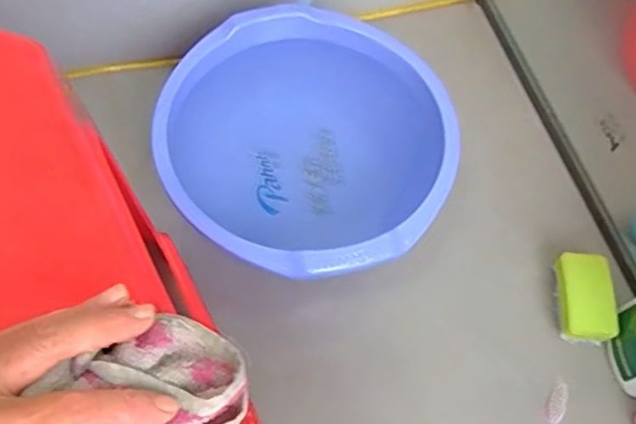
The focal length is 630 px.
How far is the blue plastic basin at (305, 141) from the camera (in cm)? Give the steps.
Edges: (149, 138), (461, 138)
Physical span across the view ≈ 38.6 cm
Span in pixels = 461 - 149 = 312 px
Depth = focal length × physical span / span in pixels = 630 × 38.6 / 312 = 77.9 cm
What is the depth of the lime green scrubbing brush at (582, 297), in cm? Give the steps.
Edges: (582, 253), (590, 342)
Physical span across the view ≈ 11.0 cm
Span in pixels = √((590 - 582)² + (342 - 253)²) = 89 px
Depth = focal length × physical span / span in pixels = 630 × 11.0 / 89 = 77.9 cm
